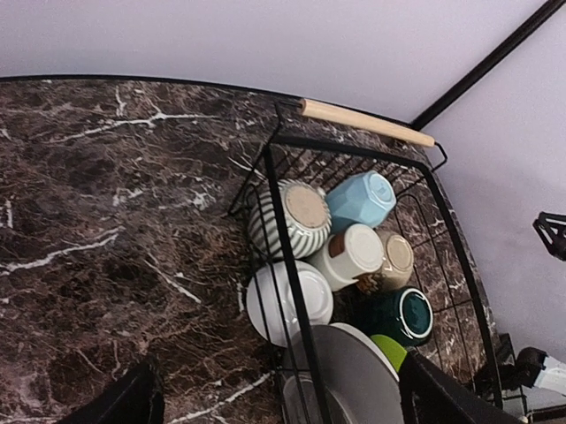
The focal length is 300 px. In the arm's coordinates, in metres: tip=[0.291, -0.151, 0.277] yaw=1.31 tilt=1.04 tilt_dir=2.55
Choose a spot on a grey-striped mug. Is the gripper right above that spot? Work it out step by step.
Grey-striped mug: pixel (305, 208)
Going straight down, the gripper lands at: (168, 369)
Gap right in the picture ≈ 0.121 m
Gap up in the picture ≈ 0.187 m
Picture right, in the arm's axes = (cos(yaw), sin(yaw)) = (cos(1.31), sin(1.31)) = (0.258, 0.966)
Picture up, in the arm's axes = (-sin(yaw), cos(yaw)) = (-0.966, 0.258)
Move = gap right × picture right + gap up × picture up = 0.121 × (0.258, 0.966) + 0.187 × (-0.966, 0.258) = (-0.149, 0.165) m
New position = tip + move = (0.291, -0.151) + (-0.149, 0.165) = (0.142, 0.014) m
Distance to move = √((-0.149)² + 0.165²) = 0.222 m
Lined up (within 0.02 m)? 0.222 ≥ 0.02, so no
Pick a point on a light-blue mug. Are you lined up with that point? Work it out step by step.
Light-blue mug: pixel (364, 199)
Going straight down, the gripper lands at: (168, 369)
Gap right in the picture ≈ 0.198 m
Gap up in the picture ≈ 0.207 m
Picture right, in the arm's axes = (cos(yaw), sin(yaw)) = (cos(1.31), sin(1.31)) = (0.258, 0.966)
Picture up, in the arm's axes = (-sin(yaw), cos(yaw)) = (-0.966, 0.258)
Move = gap right × picture right + gap up × picture up = 0.198 × (0.258, 0.966) + 0.207 × (-0.966, 0.258) = (-0.149, 0.245) m
New position = tip + move = (0.291, -0.151) + (-0.149, 0.245) = (0.142, 0.094) m
Distance to move = √((-0.149)² + 0.245²) = 0.287 m
Lined up (within 0.02 m)? 0.287 ≥ 0.02, so no
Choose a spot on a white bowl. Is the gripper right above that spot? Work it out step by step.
White bowl: pixel (317, 293)
Going straight down, the gripper lands at: (168, 369)
Gap right in the picture ≈ 0.147 m
Gap up in the picture ≈ 0.092 m
Picture right, in the arm's axes = (cos(yaw), sin(yaw)) = (cos(1.31), sin(1.31)) = (0.258, 0.966)
Picture up, in the arm's axes = (-sin(yaw), cos(yaw)) = (-0.966, 0.258)
Move = gap right × picture right + gap up × picture up = 0.147 × (0.258, 0.966) + 0.092 × (-0.966, 0.258) = (-0.051, 0.166) m
New position = tip + move = (0.291, -0.151) + (-0.051, 0.166) = (0.240, 0.015) m
Distance to move = √((-0.051)² + 0.166²) = 0.174 m
Lined up (within 0.02 m)? 0.174 ≥ 0.02, so no
